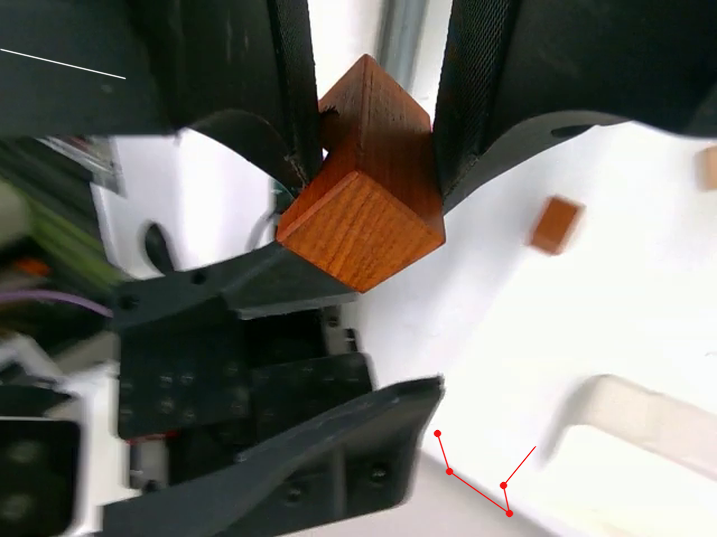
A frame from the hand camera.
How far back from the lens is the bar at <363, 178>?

88 mm.

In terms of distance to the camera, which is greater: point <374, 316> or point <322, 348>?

Point <374, 316>.

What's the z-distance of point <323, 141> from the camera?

112 mm.

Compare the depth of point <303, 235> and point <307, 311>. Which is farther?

Point <307, 311>.

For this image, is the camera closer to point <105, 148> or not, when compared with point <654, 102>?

No.

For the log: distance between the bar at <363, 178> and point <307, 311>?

125 mm.

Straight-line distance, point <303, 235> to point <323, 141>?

28 mm.

